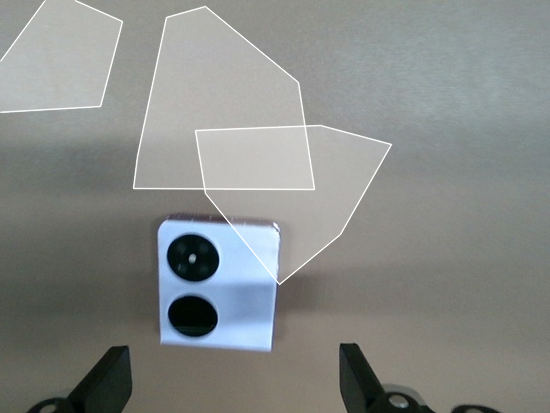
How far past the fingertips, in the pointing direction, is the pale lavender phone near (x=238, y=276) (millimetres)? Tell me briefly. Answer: Approx. 53 millimeters.
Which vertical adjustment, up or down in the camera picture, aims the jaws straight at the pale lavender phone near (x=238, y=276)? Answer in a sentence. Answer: That's a move up.
